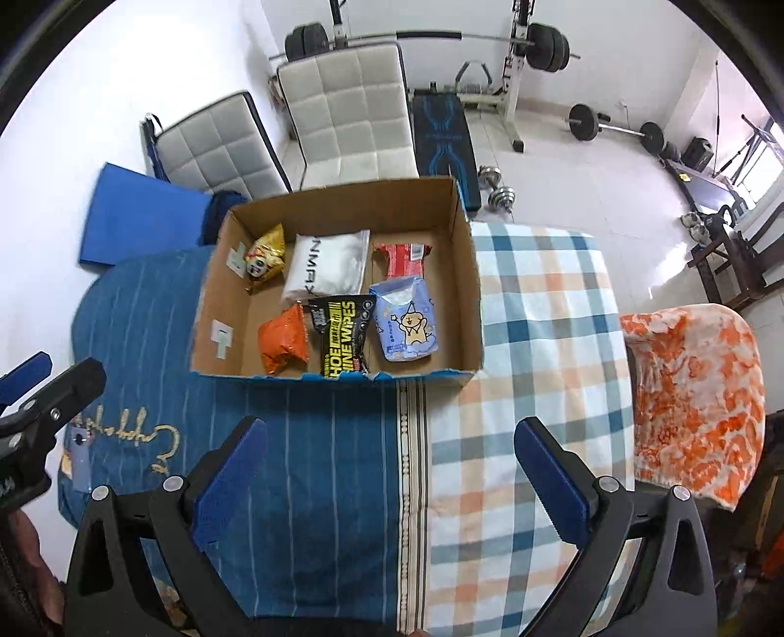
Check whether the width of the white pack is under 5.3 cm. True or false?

False.

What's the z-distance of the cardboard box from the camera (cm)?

40.4 cm.

